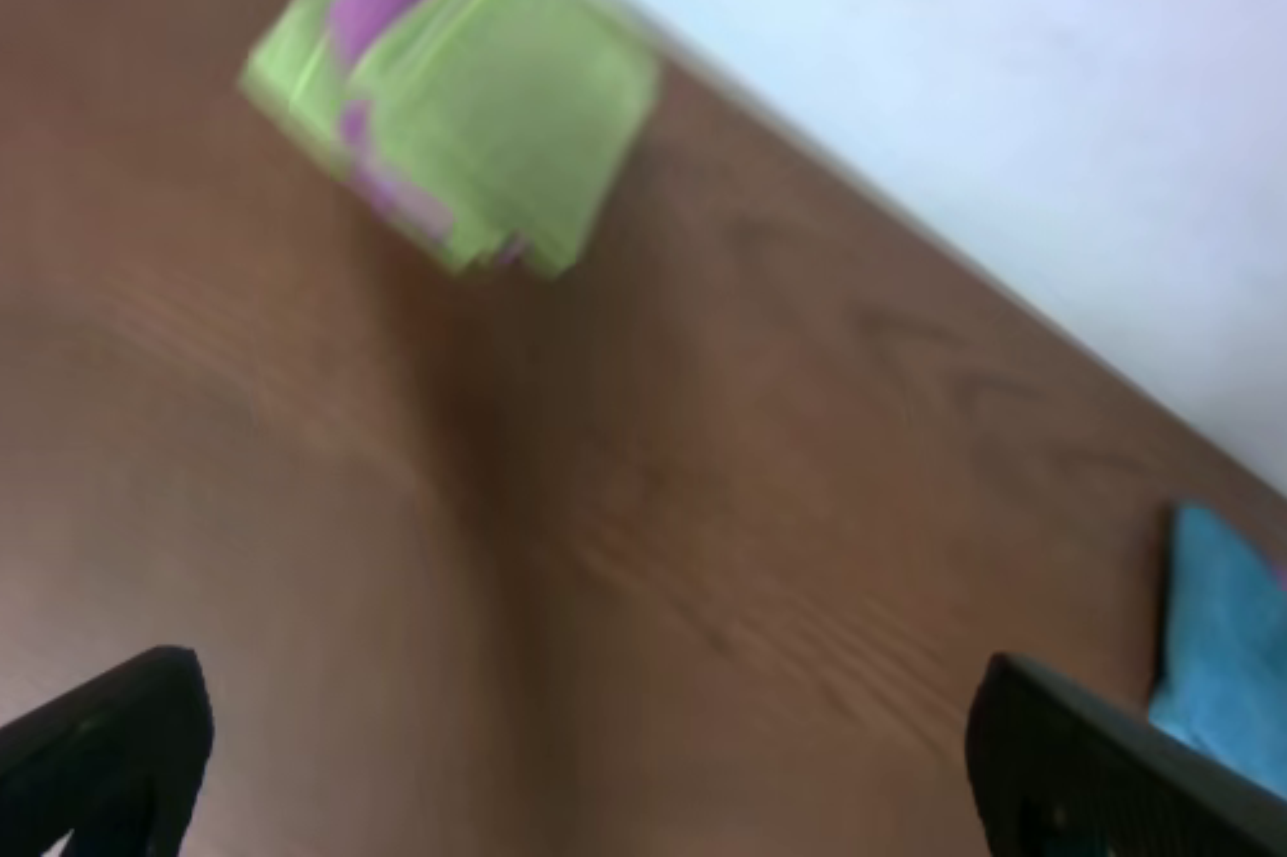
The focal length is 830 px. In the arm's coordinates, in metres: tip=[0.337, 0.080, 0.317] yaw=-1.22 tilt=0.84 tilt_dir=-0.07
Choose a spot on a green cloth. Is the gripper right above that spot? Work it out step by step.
Green cloth: at (466, 98)
Spot straight below the gripper: (275, 654)
Offset right in the image ≈ 0.052 m
Offset up in the image ≈ 0.260 m
Image right, in the arm's axes = (cos(yaw), sin(yaw)) = (cos(-1.22), sin(-1.22)) = (0.344, -0.939)
Image up, in the arm's axes = (-sin(yaw), cos(yaw)) = (0.939, 0.344)
Move = offset right × image right + offset up × image up = 0.052 × (0.344, -0.939) + 0.260 × (0.939, 0.344) = (0.262, 0.041) m
Goal = tip + move = (0.337, 0.080) + (0.262, 0.041) = (0.599, 0.121) m
Length of the move = √(0.262² + 0.041²) = 0.265 m
Lined up (within 0.02 m)? 0.265 ≥ 0.02, so no
